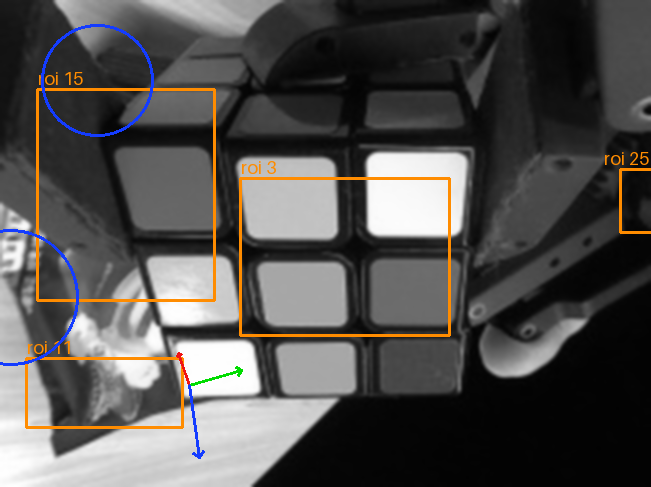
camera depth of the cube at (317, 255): 4 inches
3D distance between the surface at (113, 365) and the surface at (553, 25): 11 inches
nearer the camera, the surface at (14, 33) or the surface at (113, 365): the surface at (14, 33)
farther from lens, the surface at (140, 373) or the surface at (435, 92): the surface at (140, 373)
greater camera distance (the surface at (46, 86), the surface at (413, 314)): the surface at (413, 314)
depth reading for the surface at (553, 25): 3 inches
